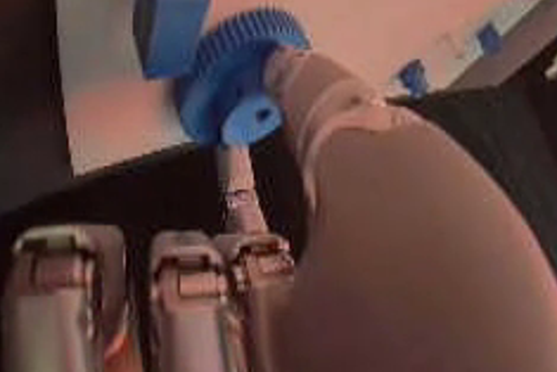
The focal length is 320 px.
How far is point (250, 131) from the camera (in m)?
0.13
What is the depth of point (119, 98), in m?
0.10
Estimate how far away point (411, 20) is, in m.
0.18
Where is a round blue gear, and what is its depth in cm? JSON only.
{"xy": [223, 95], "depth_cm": 11.4}
